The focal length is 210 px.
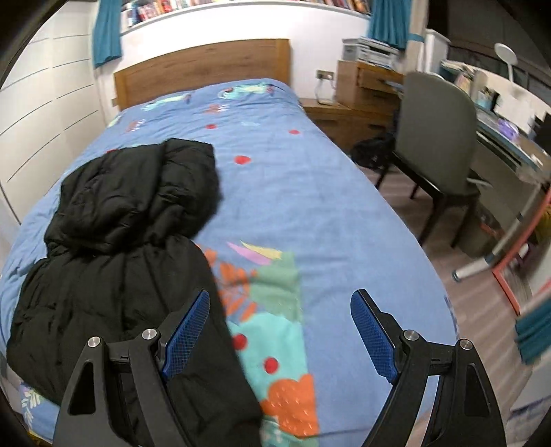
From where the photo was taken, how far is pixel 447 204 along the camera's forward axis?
0.67 metres

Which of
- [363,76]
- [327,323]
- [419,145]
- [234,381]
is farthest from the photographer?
[363,76]

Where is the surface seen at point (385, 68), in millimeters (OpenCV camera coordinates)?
(819, -1284, 1111)

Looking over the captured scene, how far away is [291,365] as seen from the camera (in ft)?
0.71

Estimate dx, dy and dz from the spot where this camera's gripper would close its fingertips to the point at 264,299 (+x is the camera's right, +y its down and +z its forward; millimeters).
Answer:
(-21, 54, 151)

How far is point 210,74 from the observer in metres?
1.30

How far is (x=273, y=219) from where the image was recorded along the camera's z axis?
0.39 meters

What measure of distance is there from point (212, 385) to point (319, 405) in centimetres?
12.2

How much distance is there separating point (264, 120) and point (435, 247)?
1121mm

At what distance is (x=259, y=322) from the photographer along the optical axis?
25.6 cm

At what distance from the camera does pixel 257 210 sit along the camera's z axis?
1.327 feet

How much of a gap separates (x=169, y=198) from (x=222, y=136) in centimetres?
47.8

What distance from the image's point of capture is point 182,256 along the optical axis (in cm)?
25.9

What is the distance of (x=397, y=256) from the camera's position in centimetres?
33.1

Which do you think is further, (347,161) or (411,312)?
(347,161)

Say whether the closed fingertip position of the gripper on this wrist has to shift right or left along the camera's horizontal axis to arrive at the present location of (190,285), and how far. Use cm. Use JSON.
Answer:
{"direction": "left", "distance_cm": 10.6}

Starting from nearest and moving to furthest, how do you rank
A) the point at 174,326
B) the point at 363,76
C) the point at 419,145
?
the point at 174,326 → the point at 419,145 → the point at 363,76

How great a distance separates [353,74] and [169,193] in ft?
5.37

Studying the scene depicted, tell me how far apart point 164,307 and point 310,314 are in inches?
7.49

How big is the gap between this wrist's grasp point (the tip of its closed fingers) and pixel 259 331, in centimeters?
14.7

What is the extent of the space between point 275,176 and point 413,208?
3.731 ft

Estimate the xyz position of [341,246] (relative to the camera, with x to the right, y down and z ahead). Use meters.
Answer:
(0.103, 0.021, 0.344)

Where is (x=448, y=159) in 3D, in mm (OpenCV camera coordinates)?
(633, -278, 571)

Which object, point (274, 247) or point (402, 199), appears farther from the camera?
point (402, 199)

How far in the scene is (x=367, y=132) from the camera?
4.983ft

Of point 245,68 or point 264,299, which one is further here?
point 245,68

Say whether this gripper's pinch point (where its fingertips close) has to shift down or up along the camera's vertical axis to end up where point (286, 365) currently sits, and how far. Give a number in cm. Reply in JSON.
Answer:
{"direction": "down", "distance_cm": 12.0}
